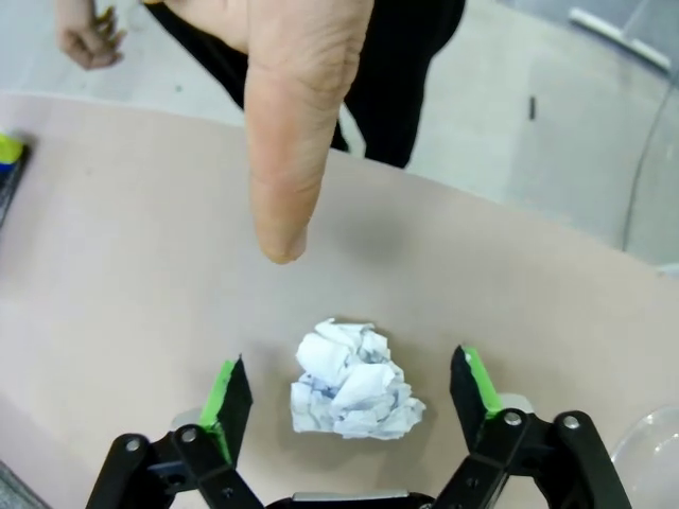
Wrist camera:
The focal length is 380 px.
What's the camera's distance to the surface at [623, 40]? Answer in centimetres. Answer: 106.2 centimetres
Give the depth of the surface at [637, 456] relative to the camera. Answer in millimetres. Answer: 147 millimetres
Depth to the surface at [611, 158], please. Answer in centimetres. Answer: 104.1 centimetres
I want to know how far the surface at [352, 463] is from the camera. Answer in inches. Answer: 6.5 inches
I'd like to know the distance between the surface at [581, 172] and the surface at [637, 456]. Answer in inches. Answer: 45.6 inches
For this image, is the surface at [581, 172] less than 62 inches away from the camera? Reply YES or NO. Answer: YES
